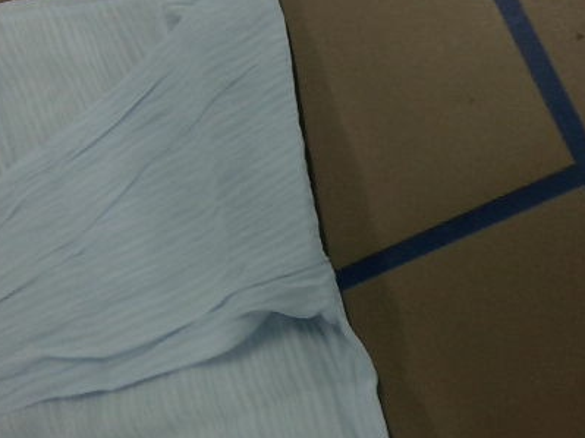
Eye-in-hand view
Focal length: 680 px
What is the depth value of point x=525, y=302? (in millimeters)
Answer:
284 mm
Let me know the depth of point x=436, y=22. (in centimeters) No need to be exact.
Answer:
32 cm
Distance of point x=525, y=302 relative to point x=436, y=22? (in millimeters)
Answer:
137 mm
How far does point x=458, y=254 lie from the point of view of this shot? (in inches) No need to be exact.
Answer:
12 in
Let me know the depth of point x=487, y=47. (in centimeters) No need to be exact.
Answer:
30 cm
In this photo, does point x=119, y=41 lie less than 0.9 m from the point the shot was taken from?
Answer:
yep
